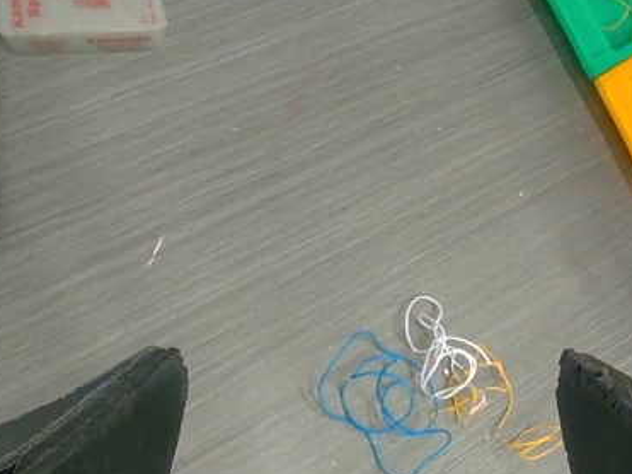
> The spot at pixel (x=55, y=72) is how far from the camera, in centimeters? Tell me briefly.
The depth of the spot at pixel (x=55, y=72) is 51.6 cm.
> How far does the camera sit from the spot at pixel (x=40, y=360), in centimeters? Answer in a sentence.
The distance between the lens and the spot at pixel (x=40, y=360) is 46.3 cm.
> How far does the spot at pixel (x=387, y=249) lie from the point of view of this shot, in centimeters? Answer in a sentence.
The camera is separated from the spot at pixel (x=387, y=249) by 53.7 cm.
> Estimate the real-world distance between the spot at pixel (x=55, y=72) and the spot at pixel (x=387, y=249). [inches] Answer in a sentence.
Measured in 3D, the distance from the spot at pixel (x=55, y=72) to the spot at pixel (x=387, y=249) is 11.0 in.
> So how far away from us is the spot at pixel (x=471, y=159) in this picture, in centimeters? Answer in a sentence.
From the viewpoint of this photo, the spot at pixel (x=471, y=159) is 57.5 cm away.
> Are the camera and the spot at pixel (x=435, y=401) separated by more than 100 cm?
No
